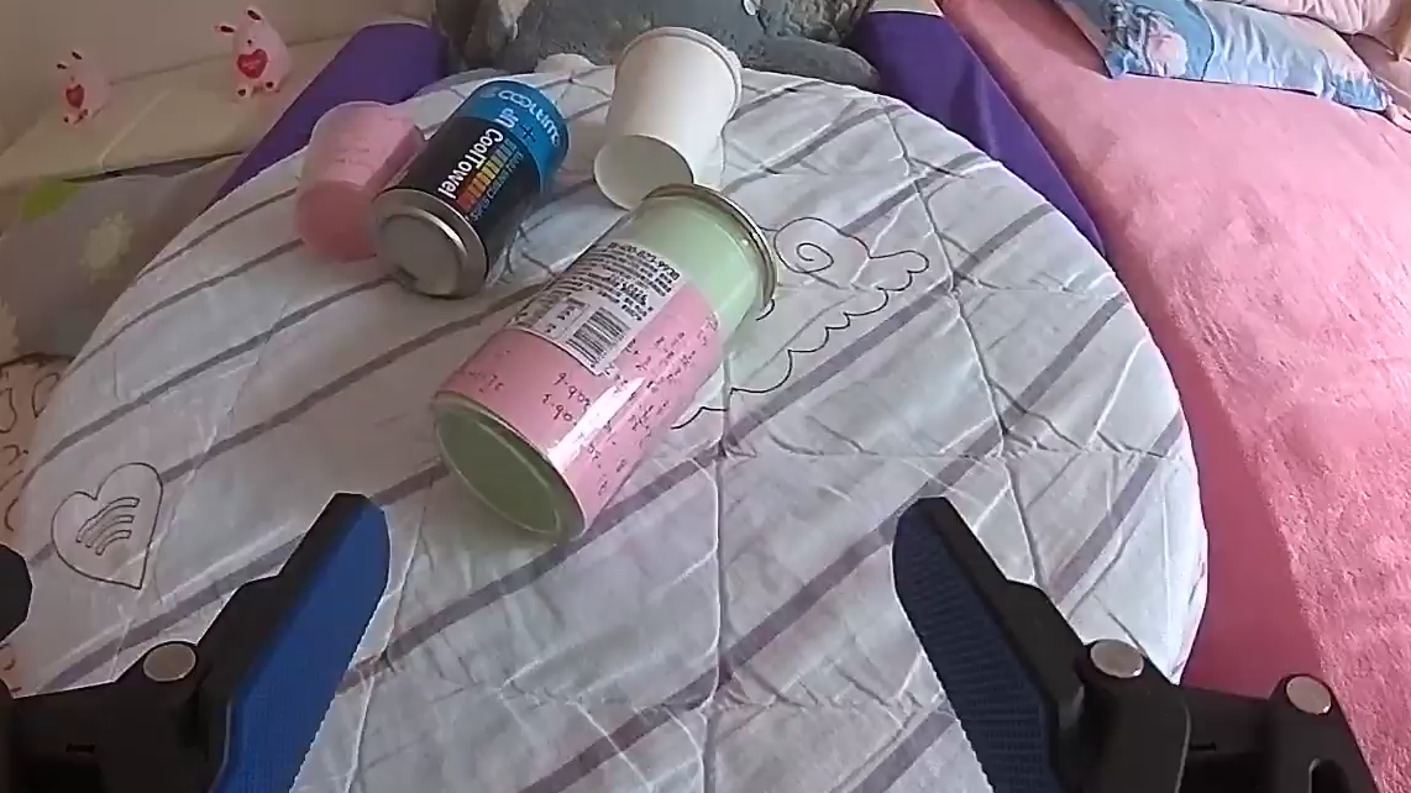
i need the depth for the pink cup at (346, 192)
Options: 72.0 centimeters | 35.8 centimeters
35.8 centimeters
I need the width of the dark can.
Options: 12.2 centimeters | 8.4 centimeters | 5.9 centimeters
5.9 centimeters
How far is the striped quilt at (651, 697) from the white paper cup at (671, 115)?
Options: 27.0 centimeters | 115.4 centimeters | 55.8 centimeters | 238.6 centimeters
27.0 centimeters
